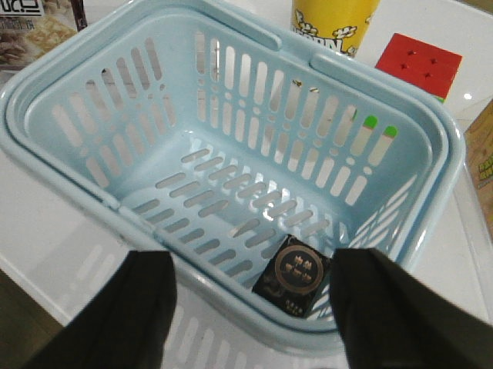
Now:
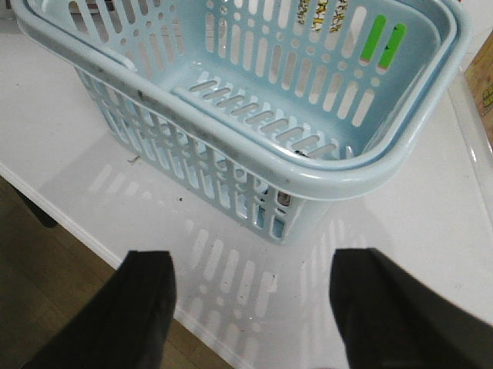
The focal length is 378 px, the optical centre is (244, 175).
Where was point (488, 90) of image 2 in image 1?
[484, 164]
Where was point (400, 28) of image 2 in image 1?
[392, 130]
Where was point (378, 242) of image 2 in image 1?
hidden
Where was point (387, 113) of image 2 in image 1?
[380, 205]
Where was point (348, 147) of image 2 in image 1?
[342, 224]
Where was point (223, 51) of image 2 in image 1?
[215, 121]
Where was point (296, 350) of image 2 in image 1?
out of view
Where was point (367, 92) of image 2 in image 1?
[359, 178]
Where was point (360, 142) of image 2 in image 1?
[354, 220]
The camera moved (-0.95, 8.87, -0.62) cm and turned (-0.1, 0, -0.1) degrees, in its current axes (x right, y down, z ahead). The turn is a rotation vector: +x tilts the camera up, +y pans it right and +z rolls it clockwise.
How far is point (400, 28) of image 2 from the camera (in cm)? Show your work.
In image 1: (392, 130)
Lens distortion: small
Corrected for the turn = (392, 130) rotated by (0.1, 0, 0.1) degrees = (392, 130)
Disparity in y = 130 - 28 = 102 px
Pixels from centre = 130 - 175 = -45 px
Depth = (focal length * move down - pixels from centre * move ahead) / disparity = (378 * 8.87 - (-45) * (-0.62)) / 102 = (3352.86 - 27.9) / 102 = 3324.96 / 102 = 32.6 cm
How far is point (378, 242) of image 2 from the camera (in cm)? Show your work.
In image 1: hidden, so can't triangulate
Depth ≈ 39.1 cm
